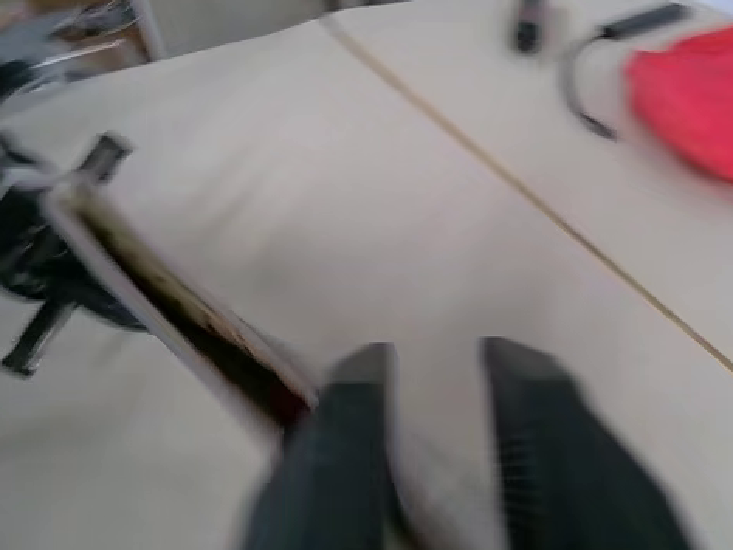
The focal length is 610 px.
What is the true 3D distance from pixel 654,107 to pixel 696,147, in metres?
I get 0.060m.
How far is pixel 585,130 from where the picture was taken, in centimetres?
I'd say 50.4cm.
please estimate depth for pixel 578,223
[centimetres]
It's roughly 41.6cm from the lens.
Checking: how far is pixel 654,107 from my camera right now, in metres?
Looks like 0.479m.
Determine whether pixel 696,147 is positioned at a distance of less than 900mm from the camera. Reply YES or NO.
YES
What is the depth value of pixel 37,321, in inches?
About 11.1in from the camera.
